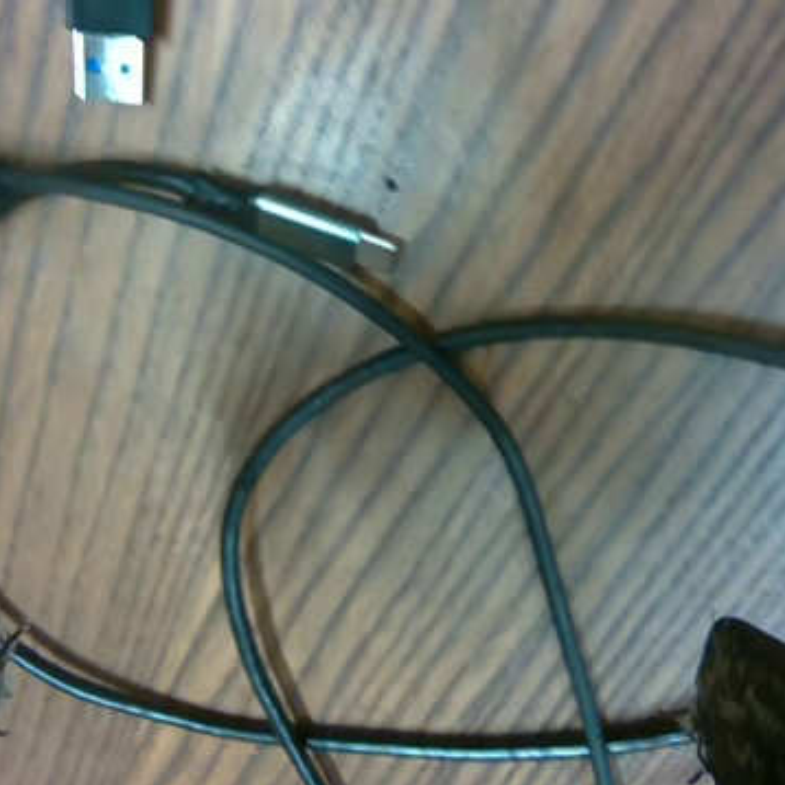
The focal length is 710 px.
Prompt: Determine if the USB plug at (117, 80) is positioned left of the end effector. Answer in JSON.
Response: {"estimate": true}

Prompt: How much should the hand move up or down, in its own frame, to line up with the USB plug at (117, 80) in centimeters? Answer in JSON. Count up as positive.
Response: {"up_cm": 6.9}

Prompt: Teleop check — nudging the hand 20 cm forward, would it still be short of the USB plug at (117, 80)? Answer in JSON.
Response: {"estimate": false}

